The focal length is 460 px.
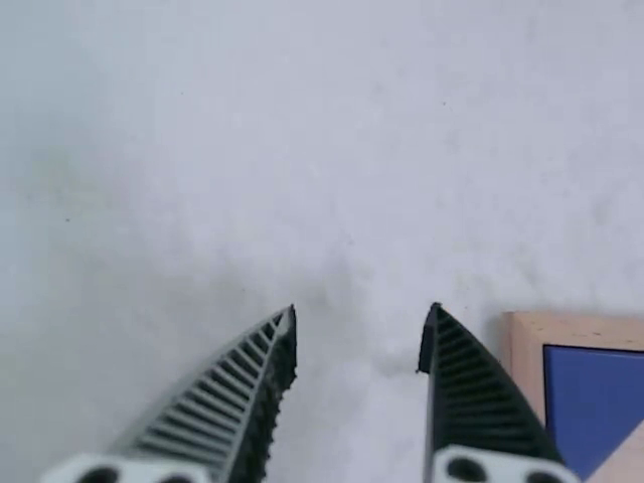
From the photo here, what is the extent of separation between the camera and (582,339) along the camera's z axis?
5.48 inches

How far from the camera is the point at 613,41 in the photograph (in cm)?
16.1

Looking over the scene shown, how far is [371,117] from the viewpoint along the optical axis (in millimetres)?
159

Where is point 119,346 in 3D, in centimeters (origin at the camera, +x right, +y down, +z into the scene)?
(-6.1, 3.5, 14.5)

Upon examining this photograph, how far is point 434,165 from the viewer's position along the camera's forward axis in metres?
0.155

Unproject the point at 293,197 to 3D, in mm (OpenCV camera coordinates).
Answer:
(-6, -13, 154)

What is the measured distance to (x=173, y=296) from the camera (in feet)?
0.486

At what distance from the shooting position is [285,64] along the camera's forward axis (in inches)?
6.47

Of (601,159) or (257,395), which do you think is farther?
(601,159)

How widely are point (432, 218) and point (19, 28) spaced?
16.7 centimetres

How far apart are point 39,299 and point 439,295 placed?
12.9 cm

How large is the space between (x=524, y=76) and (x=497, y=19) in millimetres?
24

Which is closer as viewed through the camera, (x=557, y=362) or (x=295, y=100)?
(x=557, y=362)

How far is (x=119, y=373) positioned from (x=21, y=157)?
0.083m

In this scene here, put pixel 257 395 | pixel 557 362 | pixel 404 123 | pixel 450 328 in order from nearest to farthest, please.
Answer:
pixel 257 395 < pixel 450 328 < pixel 557 362 < pixel 404 123

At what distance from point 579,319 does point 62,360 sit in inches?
6.34

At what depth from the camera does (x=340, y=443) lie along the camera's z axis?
13.7 centimetres

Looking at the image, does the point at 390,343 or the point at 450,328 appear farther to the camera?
the point at 390,343

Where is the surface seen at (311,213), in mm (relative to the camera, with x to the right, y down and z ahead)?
(0, -7, 152)

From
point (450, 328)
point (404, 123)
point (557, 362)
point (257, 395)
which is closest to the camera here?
point (257, 395)

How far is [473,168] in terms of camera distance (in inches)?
6.05

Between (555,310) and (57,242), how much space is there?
16.2 cm

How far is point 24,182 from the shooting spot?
0.158 metres
